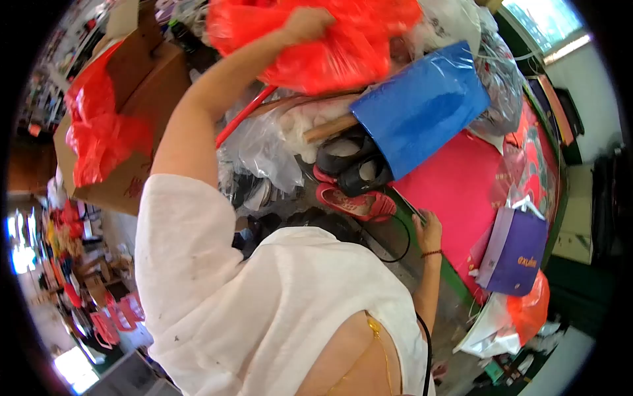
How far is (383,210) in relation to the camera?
0.544 meters

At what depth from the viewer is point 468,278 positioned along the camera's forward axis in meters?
0.627

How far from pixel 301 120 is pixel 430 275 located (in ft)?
1.543

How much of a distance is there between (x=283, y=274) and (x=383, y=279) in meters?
0.167

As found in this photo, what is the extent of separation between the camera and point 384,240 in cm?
57.2

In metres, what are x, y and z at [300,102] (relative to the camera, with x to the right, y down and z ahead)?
(-0.047, -0.240, 0.481)

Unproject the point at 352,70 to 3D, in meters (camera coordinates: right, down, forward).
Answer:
(0.067, -0.248, 0.343)

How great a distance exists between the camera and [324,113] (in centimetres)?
46.8

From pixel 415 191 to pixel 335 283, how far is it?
0.545m

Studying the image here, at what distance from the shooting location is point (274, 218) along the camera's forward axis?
1089mm

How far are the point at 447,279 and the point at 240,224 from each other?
3.440ft

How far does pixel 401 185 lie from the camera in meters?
0.628

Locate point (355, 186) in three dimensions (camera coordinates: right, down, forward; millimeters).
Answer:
(95, -26, 517)

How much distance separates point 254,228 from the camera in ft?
3.273

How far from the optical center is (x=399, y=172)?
50.7 centimetres

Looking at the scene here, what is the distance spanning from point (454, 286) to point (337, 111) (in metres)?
0.762

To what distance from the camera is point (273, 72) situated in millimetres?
354

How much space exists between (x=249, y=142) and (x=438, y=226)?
0.522 meters
